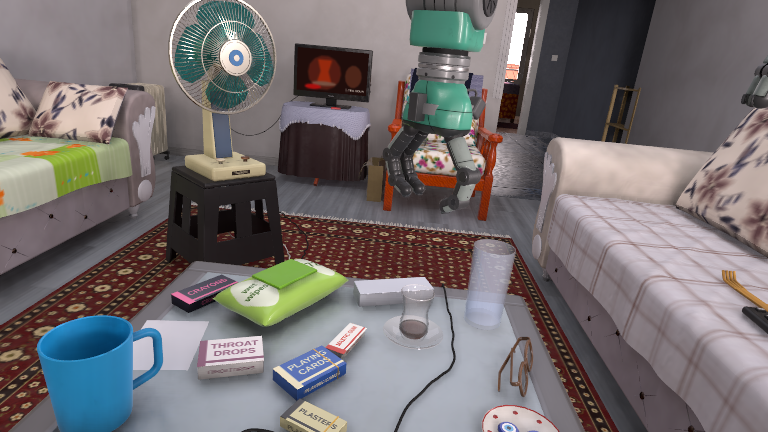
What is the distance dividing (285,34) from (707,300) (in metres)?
3.462

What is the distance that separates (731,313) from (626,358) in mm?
339

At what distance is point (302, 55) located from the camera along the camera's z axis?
136.30 inches

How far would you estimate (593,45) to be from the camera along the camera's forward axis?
6.136 metres

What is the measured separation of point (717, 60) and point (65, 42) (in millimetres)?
4523

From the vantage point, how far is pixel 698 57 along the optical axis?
3615 mm

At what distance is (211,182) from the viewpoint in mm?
1833

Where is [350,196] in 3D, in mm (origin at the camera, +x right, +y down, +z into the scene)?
(-243, -141, 3394)

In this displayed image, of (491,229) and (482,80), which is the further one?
(482,80)

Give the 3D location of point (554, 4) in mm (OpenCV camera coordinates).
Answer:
(2518, -3123, 6909)

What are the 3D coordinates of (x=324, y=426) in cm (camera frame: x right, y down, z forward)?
(-7.3, 25.9, 57.5)

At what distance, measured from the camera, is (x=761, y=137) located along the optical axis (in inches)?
65.49

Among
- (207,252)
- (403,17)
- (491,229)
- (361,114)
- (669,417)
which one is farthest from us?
(403,17)

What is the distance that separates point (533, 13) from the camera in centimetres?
983.7

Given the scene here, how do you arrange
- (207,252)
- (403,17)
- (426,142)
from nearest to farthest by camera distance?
(207,252), (426,142), (403,17)

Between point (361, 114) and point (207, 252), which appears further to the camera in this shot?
point (361, 114)

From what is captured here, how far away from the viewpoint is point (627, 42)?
516.2 centimetres

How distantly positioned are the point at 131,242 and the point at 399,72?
239.6 centimetres

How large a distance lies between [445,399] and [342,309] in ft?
0.918

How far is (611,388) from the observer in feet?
5.103

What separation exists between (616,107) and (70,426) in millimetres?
5780

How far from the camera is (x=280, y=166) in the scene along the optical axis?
357.6cm
